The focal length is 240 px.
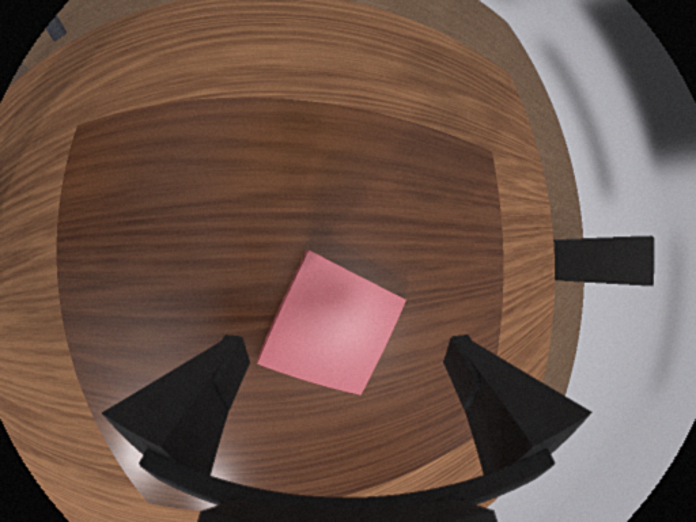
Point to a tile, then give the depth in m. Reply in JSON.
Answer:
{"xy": [331, 326], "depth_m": 0.127}

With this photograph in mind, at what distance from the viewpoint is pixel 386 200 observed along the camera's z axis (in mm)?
148

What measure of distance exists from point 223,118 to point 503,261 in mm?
256

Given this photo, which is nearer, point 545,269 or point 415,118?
point 415,118

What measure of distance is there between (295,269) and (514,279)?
0.217 metres

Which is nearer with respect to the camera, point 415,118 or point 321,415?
point 321,415

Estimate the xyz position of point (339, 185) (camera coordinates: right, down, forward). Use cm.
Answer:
(-0.5, -4.5, 13.7)

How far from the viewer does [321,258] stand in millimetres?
125

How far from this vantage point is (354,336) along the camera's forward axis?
0.433 ft

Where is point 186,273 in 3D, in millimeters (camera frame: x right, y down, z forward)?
(-86, 7, 107)

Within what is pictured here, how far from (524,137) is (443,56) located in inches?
6.00

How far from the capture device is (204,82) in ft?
0.340

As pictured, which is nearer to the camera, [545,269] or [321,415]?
[321,415]

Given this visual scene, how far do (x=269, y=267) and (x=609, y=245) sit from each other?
7.036ft

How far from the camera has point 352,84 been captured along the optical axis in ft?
0.459

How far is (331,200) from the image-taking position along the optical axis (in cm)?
13.5

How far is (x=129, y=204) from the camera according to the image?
9.2 cm

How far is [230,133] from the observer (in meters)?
0.113
